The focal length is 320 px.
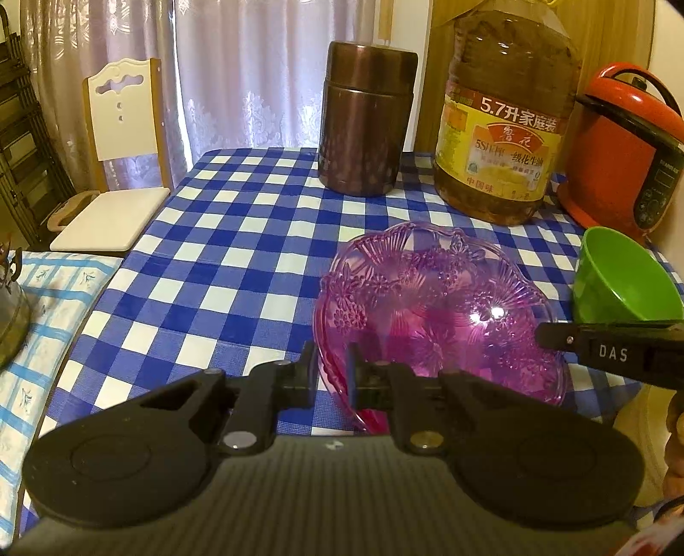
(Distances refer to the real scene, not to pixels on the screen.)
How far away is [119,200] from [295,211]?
102.7cm

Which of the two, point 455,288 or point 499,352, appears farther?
point 455,288

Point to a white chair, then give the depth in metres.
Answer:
(115, 170), 1.328 metres

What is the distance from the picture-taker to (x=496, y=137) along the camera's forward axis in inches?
11.78

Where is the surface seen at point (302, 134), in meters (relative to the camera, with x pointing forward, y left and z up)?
(1.288, 0.139, 0.591)

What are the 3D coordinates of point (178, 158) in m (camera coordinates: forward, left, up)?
(1.296, 0.727, 0.524)

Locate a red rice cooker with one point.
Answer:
[624, 149]

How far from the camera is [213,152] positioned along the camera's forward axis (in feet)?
1.606

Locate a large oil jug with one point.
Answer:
(500, 128)

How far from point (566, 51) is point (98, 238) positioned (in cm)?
118.9

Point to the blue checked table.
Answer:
(240, 239)

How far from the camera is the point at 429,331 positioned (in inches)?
9.00

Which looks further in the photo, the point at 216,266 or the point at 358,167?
the point at 358,167

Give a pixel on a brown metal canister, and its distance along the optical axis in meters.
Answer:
[364,119], 0.345 meters

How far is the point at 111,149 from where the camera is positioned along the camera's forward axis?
38.58 inches

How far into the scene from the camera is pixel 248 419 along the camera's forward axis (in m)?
0.067

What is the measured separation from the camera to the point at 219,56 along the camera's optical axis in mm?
1042

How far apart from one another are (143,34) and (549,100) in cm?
147.1

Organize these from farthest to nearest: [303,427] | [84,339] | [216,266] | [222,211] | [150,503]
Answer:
[222,211] → [216,266] → [84,339] → [303,427] → [150,503]

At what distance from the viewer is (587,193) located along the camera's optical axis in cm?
36.5

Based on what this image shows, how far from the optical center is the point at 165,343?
0.224 meters

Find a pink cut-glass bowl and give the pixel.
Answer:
[435, 312]

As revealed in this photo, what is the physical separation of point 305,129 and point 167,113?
628 mm
